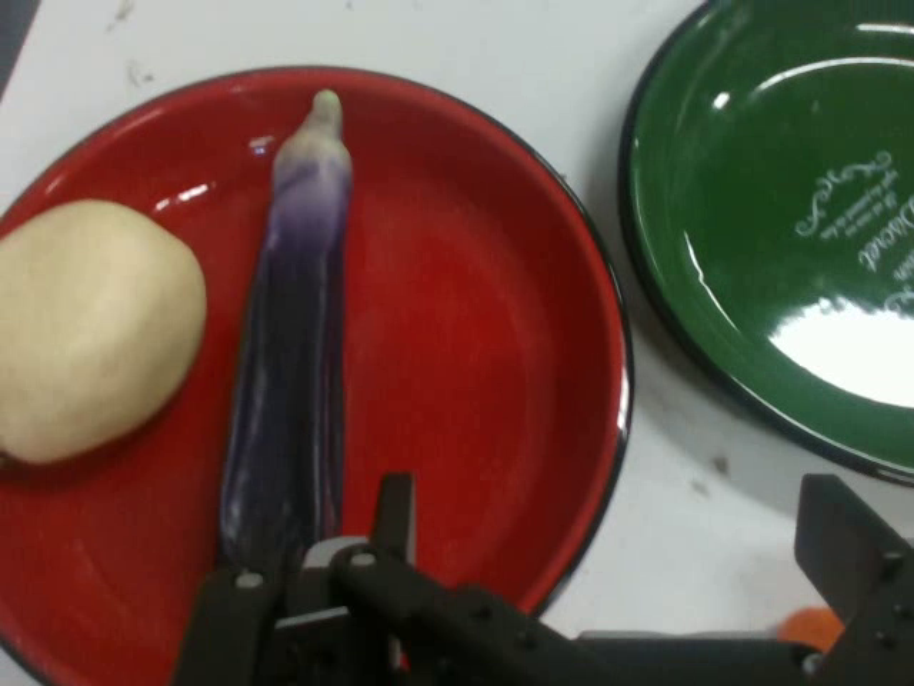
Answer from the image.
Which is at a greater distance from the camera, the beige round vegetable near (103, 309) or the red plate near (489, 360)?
red plate
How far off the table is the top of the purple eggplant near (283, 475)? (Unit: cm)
3.8
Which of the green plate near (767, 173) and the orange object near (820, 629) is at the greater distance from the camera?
green plate
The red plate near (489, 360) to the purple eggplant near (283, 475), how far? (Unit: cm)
9.1
